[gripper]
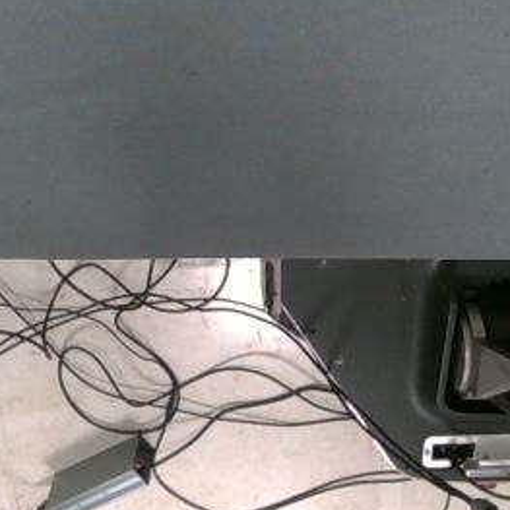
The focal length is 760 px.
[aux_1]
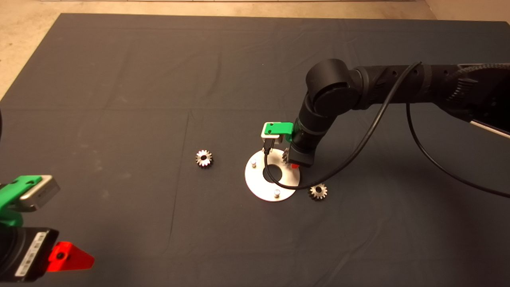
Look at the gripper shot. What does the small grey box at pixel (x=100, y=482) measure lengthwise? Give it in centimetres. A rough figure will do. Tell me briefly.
close to 23 cm

